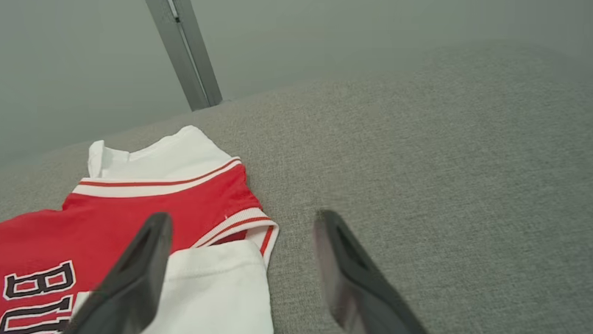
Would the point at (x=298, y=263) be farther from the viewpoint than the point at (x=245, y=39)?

No

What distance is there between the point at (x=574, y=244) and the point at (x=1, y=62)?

81.0 cm

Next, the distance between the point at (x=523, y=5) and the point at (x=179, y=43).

59.9 cm

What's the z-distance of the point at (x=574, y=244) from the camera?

20.4 cm

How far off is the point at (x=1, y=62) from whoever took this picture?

58.5 cm

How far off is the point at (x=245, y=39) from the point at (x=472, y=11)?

39.1 cm

